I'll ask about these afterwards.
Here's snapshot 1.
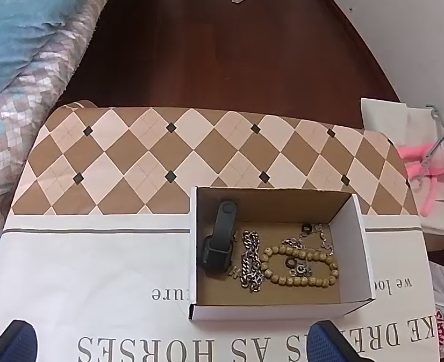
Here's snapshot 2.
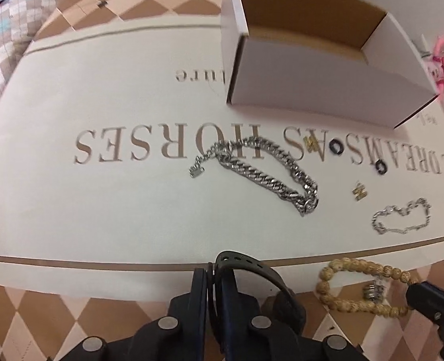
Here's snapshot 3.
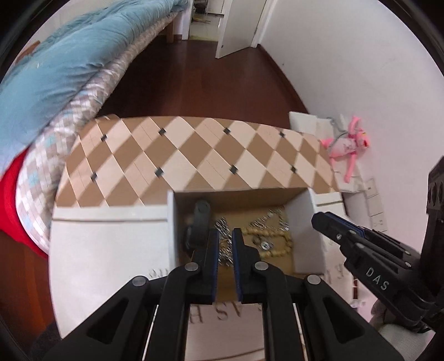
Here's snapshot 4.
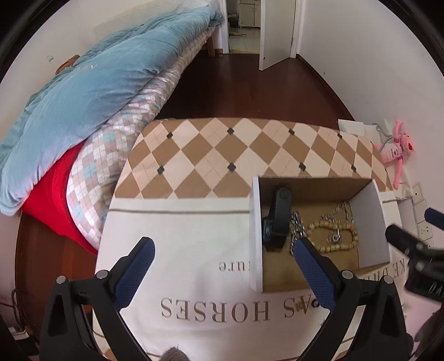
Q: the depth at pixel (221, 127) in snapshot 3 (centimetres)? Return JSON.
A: {"estimate_cm": 31.5}
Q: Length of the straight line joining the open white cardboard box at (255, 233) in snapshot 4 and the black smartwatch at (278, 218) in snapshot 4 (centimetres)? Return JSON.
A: {"estimate_cm": 4.0}
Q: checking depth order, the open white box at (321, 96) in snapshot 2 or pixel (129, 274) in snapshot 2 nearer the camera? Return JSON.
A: {"estimate": "pixel (129, 274) in snapshot 2"}
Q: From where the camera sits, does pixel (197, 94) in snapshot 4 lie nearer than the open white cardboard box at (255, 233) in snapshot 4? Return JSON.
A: {"estimate": false}
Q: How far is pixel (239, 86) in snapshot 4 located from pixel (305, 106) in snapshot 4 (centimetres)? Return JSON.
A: {"estimate_cm": 53.8}
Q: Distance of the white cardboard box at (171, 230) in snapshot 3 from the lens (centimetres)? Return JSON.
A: {"estimate_cm": 15.8}
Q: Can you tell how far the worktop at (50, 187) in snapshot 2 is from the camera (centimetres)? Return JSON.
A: {"estimate_cm": 15.3}
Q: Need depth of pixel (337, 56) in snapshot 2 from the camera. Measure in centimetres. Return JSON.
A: {"estimate_cm": 13.2}
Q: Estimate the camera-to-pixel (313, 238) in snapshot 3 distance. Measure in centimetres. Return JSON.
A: {"estimate_cm": 19.7}
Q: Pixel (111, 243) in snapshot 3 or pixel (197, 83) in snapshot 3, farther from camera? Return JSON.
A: {"estimate": "pixel (197, 83) in snapshot 3"}
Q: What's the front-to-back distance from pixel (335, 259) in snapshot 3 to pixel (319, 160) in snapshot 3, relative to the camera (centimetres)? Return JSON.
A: {"estimate_cm": 8.6}
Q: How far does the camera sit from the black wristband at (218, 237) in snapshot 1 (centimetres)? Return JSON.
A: {"estimate_cm": 32.4}
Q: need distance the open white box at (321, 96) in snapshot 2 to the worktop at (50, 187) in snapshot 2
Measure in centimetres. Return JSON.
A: {"estimate_cm": 22.2}
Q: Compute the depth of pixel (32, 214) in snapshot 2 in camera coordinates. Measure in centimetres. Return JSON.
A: {"estimate_cm": 14.4}
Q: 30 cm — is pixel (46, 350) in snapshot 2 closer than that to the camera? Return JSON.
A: {"estimate": true}
